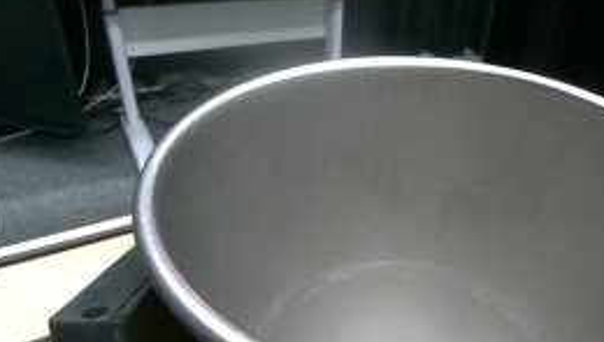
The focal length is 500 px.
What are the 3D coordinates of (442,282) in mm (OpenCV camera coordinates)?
(32, 26, 111)

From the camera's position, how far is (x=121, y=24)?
5.264ft

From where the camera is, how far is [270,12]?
5.780 ft

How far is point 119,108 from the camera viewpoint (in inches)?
75.61

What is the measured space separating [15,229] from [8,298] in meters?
1.169

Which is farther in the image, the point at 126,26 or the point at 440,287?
the point at 126,26

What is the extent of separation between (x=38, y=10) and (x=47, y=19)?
26 mm

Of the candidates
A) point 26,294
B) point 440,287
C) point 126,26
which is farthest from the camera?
point 126,26

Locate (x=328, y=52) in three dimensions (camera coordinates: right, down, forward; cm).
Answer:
(10.4, -42.4, 185.9)

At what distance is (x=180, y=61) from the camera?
6.912 ft

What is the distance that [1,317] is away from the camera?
0.317 meters

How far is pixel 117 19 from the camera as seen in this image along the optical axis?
5.174ft

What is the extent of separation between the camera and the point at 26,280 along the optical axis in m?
0.342

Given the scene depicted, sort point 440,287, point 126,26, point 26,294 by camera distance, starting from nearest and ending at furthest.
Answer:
point 440,287, point 26,294, point 126,26

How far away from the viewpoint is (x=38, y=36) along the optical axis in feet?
4.453

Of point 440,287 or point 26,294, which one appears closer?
point 440,287

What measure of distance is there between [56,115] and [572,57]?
1448mm

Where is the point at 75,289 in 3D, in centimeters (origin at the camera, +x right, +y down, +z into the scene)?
(-14.3, 7.6, 33.5)

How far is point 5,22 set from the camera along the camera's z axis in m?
1.361

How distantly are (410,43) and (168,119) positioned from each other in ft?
3.943

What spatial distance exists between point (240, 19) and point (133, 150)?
54.3 centimetres

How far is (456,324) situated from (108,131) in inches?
71.63
